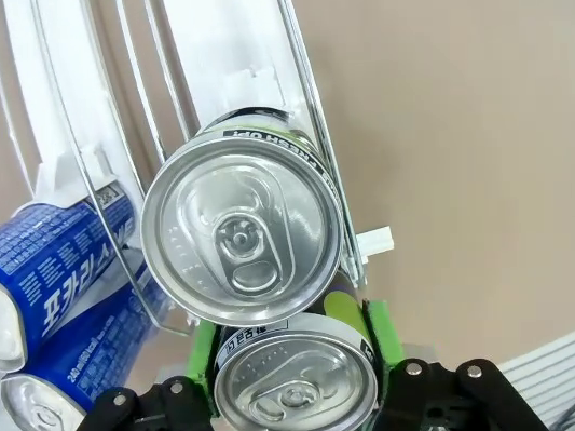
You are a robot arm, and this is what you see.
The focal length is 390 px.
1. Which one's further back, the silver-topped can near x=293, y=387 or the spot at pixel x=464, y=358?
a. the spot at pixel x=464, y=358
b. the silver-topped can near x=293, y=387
a. the spot at pixel x=464, y=358
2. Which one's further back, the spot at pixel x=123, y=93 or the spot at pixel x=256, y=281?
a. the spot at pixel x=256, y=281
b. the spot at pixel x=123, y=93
b. the spot at pixel x=123, y=93
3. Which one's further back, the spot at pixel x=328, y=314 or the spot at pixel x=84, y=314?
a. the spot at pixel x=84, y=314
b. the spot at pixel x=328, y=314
a. the spot at pixel x=84, y=314
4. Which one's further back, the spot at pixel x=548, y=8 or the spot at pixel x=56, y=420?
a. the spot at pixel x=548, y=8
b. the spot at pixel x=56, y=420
a. the spot at pixel x=548, y=8
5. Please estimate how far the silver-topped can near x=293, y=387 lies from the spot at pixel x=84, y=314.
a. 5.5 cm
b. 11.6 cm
b. 11.6 cm
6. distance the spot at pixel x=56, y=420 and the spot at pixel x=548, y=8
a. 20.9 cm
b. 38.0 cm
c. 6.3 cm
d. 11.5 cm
b. 38.0 cm
